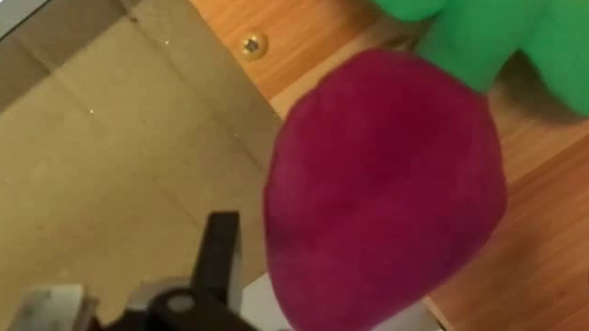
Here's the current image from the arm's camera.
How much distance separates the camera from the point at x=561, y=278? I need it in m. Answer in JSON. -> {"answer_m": 0.191}
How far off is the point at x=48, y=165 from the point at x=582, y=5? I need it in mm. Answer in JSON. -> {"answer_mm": 213}
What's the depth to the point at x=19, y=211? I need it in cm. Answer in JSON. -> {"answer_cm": 28.9}
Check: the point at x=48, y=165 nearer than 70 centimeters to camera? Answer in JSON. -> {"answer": true}
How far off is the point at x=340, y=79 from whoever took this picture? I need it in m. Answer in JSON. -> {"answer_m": 0.159}
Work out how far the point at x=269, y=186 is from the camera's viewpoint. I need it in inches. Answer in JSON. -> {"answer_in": 6.7}
